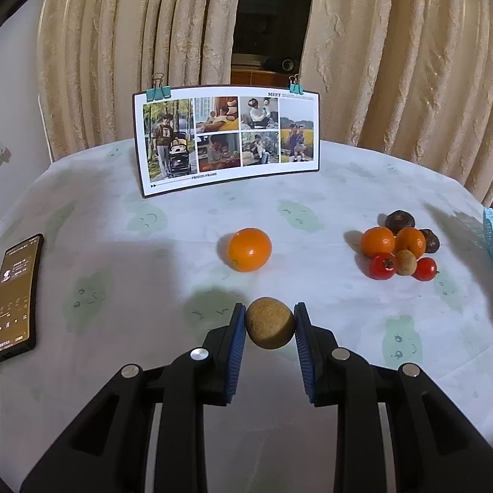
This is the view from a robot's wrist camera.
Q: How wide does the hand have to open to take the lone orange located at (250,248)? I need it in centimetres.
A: Just about 3.8 cm.
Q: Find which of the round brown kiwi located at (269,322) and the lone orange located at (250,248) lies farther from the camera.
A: The lone orange is the farther one.
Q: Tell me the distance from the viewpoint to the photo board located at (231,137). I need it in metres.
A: Approximately 0.298 m.
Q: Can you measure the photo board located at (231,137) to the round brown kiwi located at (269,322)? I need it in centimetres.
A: 27.8 cm or so.
